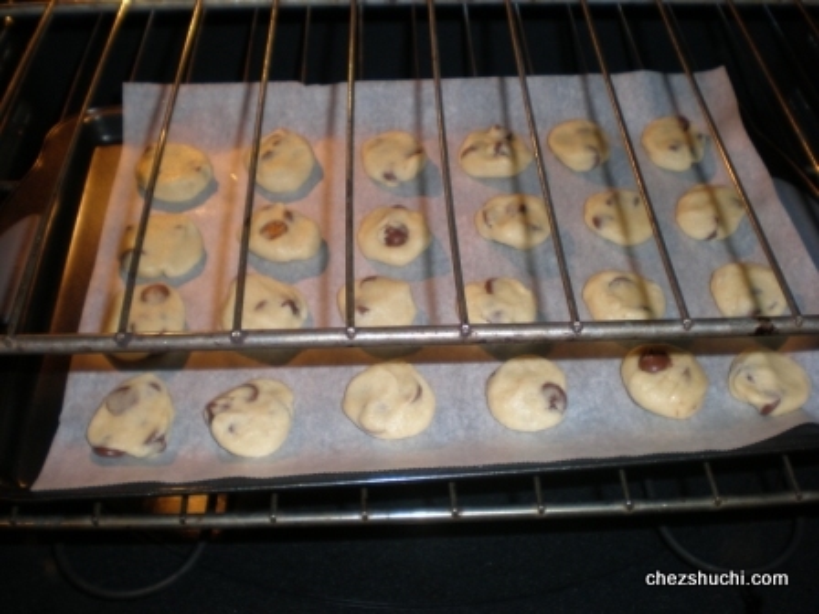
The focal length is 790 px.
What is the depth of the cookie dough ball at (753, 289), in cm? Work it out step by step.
Edge pixels: (710, 290), (782, 290)
Actual span ≈ 4.2 cm
Apparent span = 782 - 710 = 72 px
Distance = focal length × actual span / apparent span = 790 × 4.2 / 72 = 46.1 cm
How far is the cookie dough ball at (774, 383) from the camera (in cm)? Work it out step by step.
Edge pixels: (727, 383), (810, 383)
Actual span ≈ 4.3 cm
Apparent span = 810 - 727 = 83 px
Distance = focal length × actual span / apparent span = 790 × 4.3 / 83 = 40.9 cm
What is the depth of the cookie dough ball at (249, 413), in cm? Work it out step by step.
Edge pixels: (205, 413), (292, 413)
Actual span ≈ 4.5 cm
Apparent span = 292 - 205 = 87 px
Distance = focal length × actual span / apparent span = 790 × 4.5 / 87 = 40.9 cm
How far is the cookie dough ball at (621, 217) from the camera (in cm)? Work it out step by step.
Edge pixels: (583, 217), (648, 217)
Actual span ≈ 4.0 cm
Apparent span = 648 - 583 = 65 px
Distance = focal length × actual span / apparent span = 790 × 4.0 / 65 = 48.6 cm
